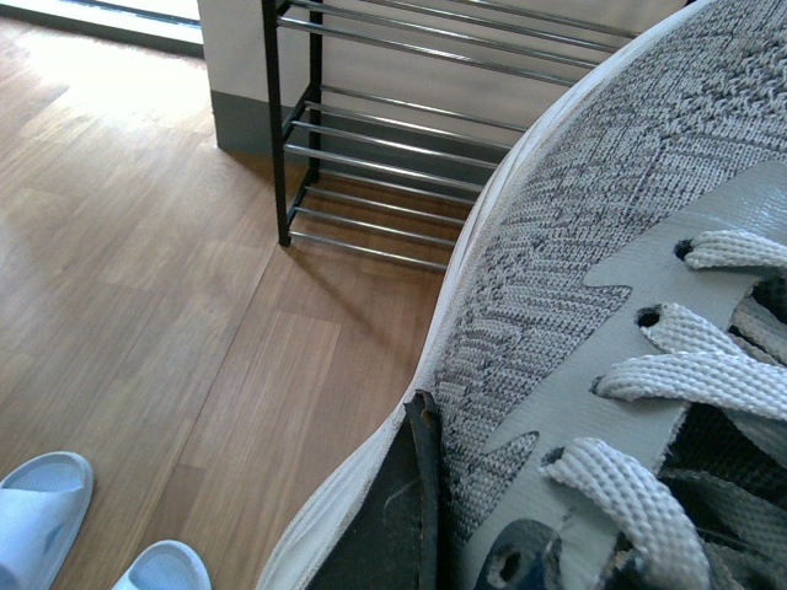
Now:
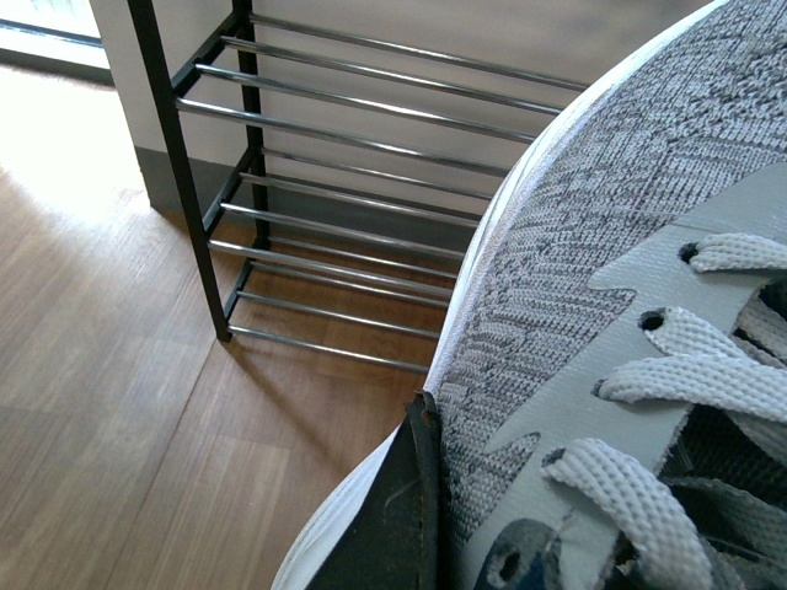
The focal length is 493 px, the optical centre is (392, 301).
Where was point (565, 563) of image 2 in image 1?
on the gripper
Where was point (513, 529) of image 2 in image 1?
on the gripper
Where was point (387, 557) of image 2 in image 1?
on the gripper
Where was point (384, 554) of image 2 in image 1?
on the gripper
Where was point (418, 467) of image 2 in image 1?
on the gripper
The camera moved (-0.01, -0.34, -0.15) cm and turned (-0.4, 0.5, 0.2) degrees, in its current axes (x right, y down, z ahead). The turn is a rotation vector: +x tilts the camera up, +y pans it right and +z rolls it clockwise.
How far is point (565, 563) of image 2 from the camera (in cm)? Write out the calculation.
Same point in image 1: it moves with the camera, so can't triangulate
Depth by eye ≈ 5.8 cm
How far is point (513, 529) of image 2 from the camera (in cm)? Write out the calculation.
Same point in image 1: it moves with the camera, so can't triangulate
Depth by eye ≈ 6.3 cm
